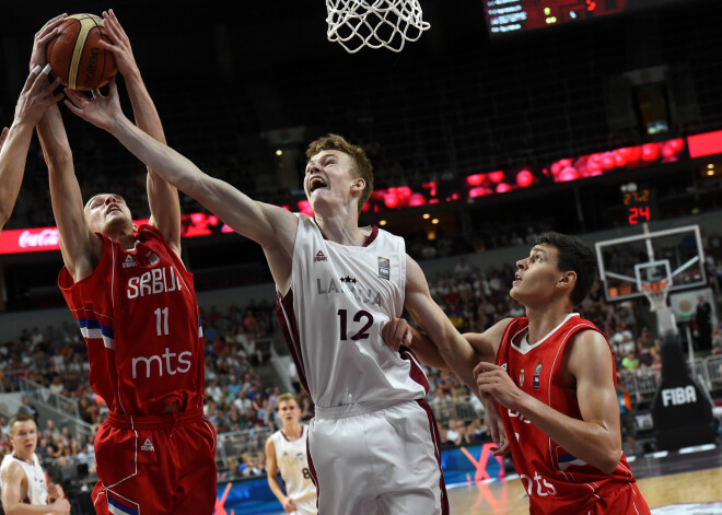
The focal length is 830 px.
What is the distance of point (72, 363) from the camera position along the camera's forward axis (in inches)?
751

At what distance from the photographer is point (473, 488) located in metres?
12.0

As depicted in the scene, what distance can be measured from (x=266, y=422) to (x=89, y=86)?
519 inches

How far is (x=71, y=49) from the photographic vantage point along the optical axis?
3.47 meters

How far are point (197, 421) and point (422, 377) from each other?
3.63ft

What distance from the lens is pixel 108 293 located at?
151 inches

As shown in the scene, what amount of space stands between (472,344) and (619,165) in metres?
18.3

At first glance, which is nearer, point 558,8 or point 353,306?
point 353,306

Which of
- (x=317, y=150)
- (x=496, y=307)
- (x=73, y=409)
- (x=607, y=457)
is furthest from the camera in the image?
(x=496, y=307)

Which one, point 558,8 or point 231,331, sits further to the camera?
point 231,331

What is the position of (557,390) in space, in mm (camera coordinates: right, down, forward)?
(755, 513, 3184)

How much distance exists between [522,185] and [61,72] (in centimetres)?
1855

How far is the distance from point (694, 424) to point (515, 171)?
9.97 m

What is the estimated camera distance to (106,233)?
3965mm

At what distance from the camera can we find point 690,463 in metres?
11.1

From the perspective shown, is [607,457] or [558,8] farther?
[558,8]

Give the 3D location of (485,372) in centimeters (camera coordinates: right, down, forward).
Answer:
(46, 42, 305)

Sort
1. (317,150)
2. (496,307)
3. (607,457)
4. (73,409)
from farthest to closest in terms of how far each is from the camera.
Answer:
(496,307) > (73,409) > (317,150) > (607,457)

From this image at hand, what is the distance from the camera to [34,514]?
622 centimetres

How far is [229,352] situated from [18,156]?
1686cm

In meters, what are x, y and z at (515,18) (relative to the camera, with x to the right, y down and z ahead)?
(3.32, -5.14, 17.77)

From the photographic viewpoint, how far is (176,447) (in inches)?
147

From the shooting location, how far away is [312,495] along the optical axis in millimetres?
7090
